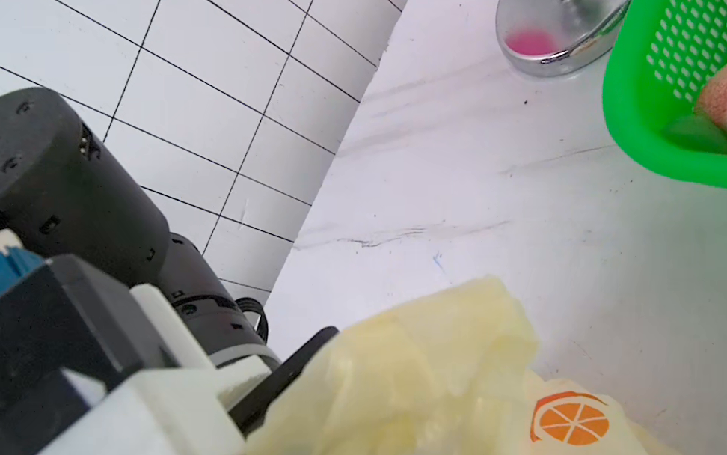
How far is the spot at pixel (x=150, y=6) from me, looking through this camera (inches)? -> 22
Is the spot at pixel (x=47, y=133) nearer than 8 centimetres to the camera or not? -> No
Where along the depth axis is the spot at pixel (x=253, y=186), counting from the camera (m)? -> 0.70
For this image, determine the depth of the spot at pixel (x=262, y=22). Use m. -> 0.63
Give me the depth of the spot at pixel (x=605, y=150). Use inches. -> 16
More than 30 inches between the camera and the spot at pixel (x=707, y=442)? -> No
